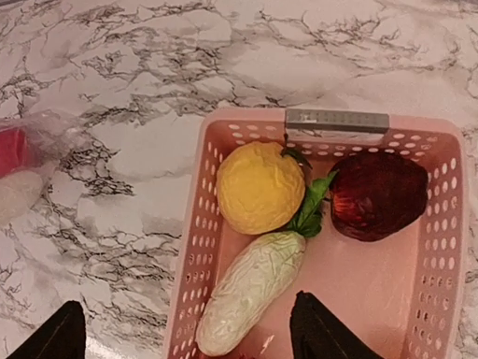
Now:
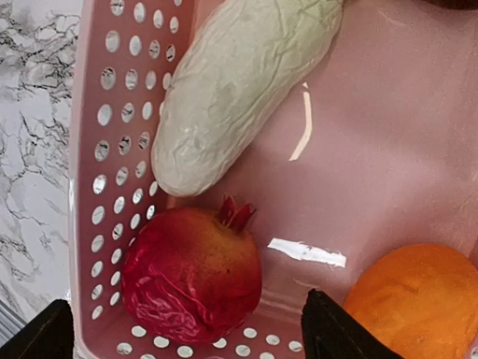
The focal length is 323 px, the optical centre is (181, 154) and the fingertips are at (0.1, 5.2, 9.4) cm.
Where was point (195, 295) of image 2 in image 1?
out of view
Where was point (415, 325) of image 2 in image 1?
out of view
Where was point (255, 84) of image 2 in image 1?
[259, 299]
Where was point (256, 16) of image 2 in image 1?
[261, 266]
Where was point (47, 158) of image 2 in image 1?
[103, 328]
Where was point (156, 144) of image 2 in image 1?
[201, 327]
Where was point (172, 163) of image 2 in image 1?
[213, 338]
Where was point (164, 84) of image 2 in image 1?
[204, 293]
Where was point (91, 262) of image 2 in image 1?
out of view
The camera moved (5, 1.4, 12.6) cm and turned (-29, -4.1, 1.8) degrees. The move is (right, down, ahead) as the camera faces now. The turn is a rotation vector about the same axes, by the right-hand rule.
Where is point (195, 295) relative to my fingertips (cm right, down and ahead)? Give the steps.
In image 1: out of view, so can't triangulate
Estimated depth ≈ 12.6 cm
Right of the camera ≈ 0.6 cm
Down from the camera ≈ 5.9 cm
Offset = (right, down, depth) − fingertips = (0.6, 5.9, 12.6) − (0.1, 5.2, 9.4) = (0.5, 0.7, 3.2) cm
Would the fingertips close on that exact spot? no
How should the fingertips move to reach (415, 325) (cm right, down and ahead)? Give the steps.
In image 1: out of view, so can't triangulate
Estimated depth ≈ 9.8 cm
Right of the camera ≈ 10.0 cm
Down from the camera ≈ 7.3 cm
Offset = (right, down, depth) − fingertips = (10.0, 7.3, 9.8) − (0.1, 5.2, 9.4) = (9.9, 2.1, 0.4) cm
Would the fingertips close on that exact spot? no
